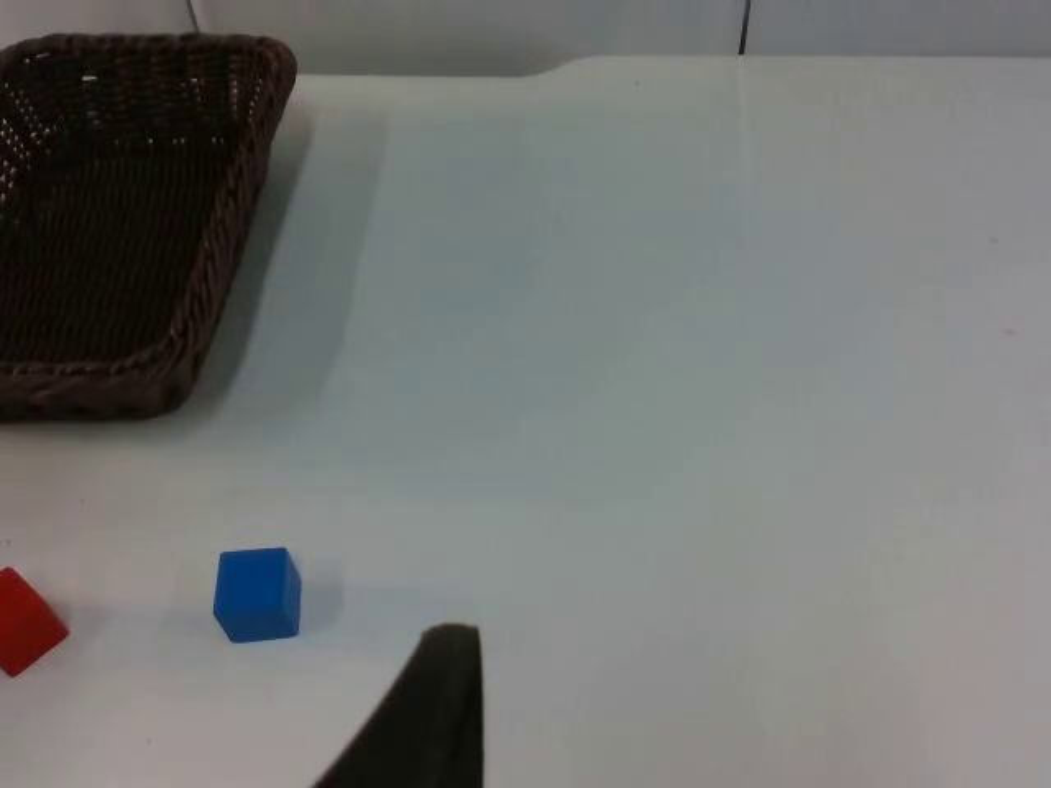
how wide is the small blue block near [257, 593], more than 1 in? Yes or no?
Yes.
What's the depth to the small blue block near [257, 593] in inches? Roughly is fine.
16 in or so.
